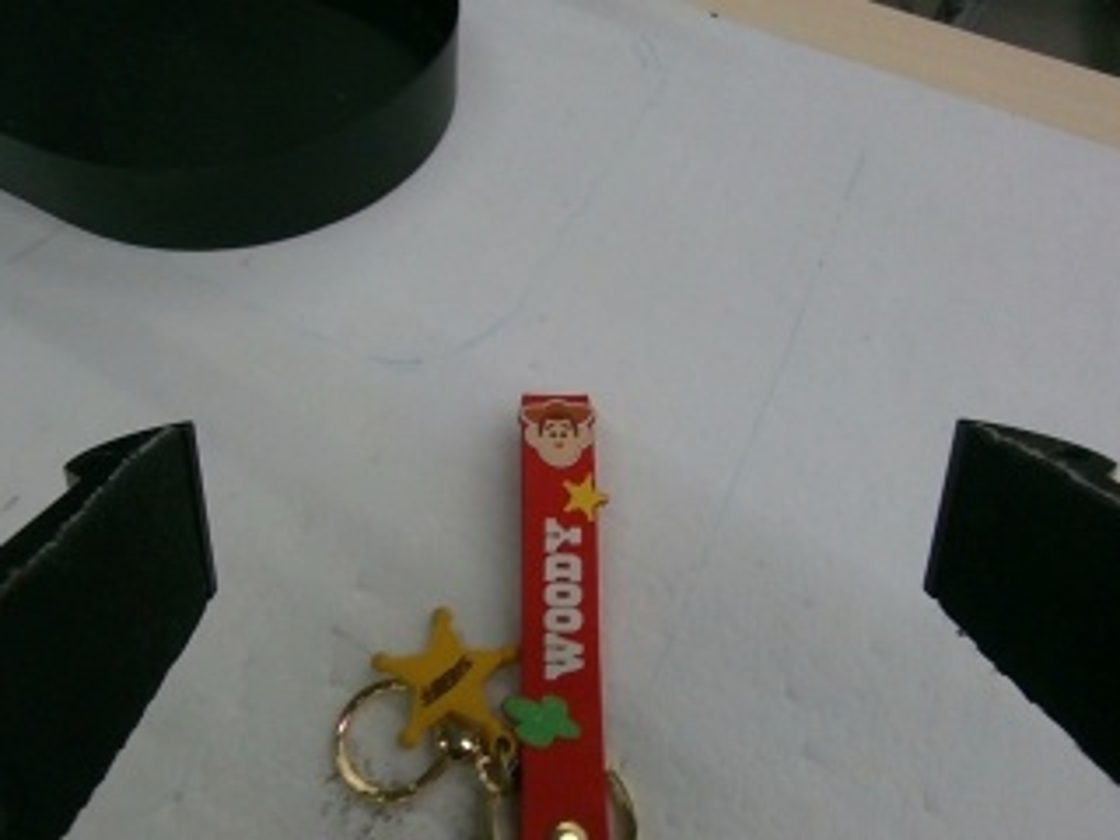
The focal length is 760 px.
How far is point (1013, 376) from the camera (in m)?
0.205
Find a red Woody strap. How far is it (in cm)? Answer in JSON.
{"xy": [554, 712], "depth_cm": 14.9}
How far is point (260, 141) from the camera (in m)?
0.241
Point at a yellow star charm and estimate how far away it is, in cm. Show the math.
Position in the image: (446, 673)
Endpoints: (442, 610), (447, 718)
Span in pixels = √((447 − 442)² + (718 − 610)²) = 108 px
Real span ≈ 2.2 cm
Depth = focal length × real span ÷ span in pixels = 760 × 2.2 ÷ 108 = 15.5 cm
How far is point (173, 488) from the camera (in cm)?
8.3
